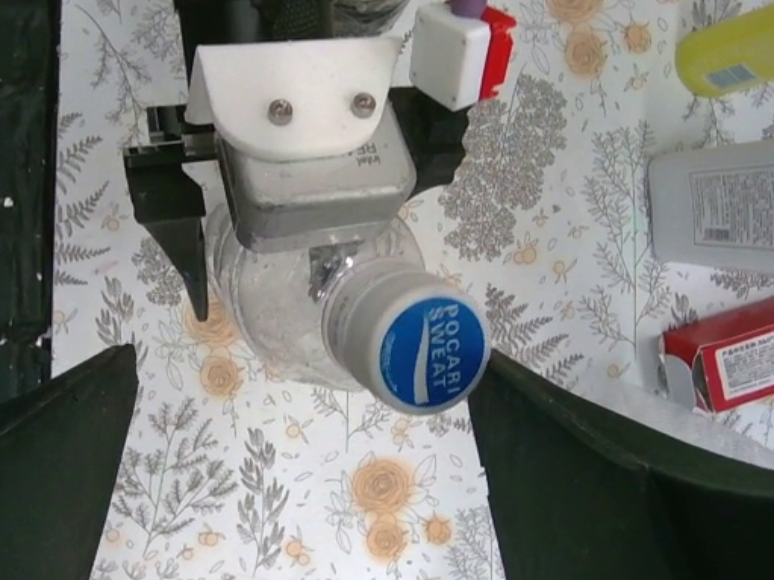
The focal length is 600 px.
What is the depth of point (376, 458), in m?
0.426
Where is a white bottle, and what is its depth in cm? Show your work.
Position in the image: (720, 199)
Edges: (718, 147), (718, 267)
Apparent span = 267 - 147 = 120 px
Physical span ≈ 7.2 cm
Depth = focal length · physical span / apparent span = 600 · 7.2 / 120 = 36.0 cm
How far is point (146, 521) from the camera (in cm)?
41.9
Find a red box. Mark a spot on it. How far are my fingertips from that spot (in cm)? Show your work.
Where the fingertips would meet: at (299, 358), depth ≈ 14.9 cm
Red box: at (726, 359), depth ≈ 39.4 cm
Ahead = object depth - fingertip depth = 39.4 - 14.9 = 24.5 cm
Right of the fingertips ≈ 28.3 cm
Down from the fingertips ≈ 3.3 cm
Distance = √(ahead² + right² + down²) = √(24.5² + 28.3² + 3.3²) = 37.6 cm
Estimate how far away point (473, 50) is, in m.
0.124
